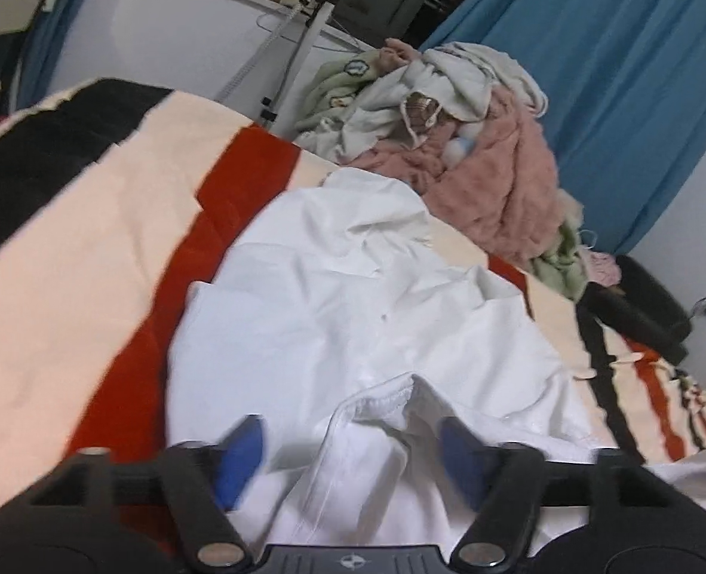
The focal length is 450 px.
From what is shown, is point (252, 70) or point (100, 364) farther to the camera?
point (252, 70)

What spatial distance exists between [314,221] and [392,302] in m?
0.109

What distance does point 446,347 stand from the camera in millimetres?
326

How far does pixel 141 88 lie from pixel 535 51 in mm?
1553

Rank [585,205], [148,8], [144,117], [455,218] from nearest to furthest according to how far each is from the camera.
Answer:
[144,117]
[455,218]
[148,8]
[585,205]

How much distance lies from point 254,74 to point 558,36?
1.190 metres

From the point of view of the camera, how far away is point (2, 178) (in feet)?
0.771

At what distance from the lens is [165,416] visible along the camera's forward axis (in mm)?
208

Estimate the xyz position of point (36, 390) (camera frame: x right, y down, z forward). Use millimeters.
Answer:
(-155, 48, 173)

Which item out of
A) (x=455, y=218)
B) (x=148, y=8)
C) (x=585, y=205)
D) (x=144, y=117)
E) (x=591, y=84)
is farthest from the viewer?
(x=585, y=205)

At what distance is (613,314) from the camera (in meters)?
1.279

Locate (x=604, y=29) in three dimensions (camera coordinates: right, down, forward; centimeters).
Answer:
(104.1, -109.9, 140.8)

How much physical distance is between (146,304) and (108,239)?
0.064 meters

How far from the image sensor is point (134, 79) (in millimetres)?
1438

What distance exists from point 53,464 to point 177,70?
1.672 meters

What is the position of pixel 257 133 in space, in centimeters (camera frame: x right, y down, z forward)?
(-12.8, -20.8, 56.4)

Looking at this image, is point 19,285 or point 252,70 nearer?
point 19,285

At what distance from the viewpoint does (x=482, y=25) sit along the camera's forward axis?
4.666 feet

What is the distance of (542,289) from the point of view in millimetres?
726

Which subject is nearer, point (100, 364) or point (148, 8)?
point (100, 364)

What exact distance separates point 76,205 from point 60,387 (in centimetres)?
15.6

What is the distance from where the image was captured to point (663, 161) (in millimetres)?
1737

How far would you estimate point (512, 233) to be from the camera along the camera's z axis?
125.3cm
